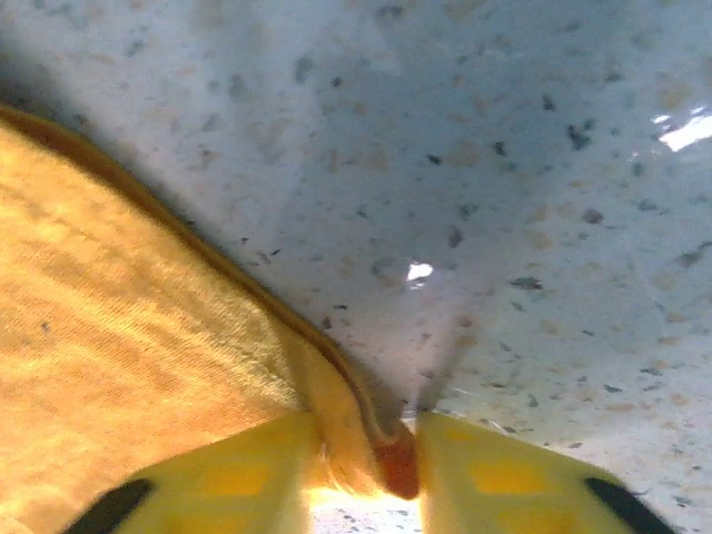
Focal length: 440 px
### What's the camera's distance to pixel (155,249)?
7.3 centimeters.

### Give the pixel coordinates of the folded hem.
(367,427)

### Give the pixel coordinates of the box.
Not in frame.

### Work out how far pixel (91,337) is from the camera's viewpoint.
9.3 centimeters.

